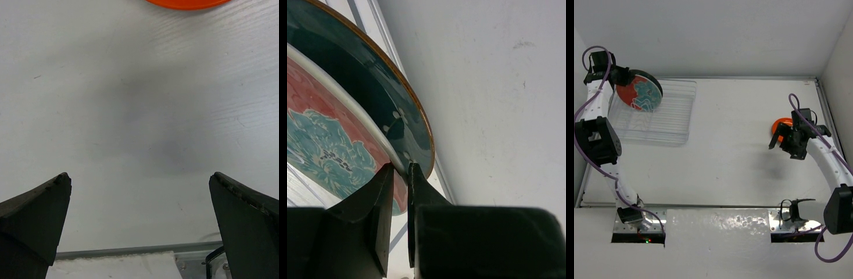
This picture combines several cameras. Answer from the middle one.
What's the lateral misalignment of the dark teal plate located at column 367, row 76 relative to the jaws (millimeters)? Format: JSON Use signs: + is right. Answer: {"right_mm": -18}
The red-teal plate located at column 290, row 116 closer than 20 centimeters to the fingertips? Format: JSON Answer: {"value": true}
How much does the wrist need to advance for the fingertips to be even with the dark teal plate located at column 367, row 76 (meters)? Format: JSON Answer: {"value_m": 0.030}
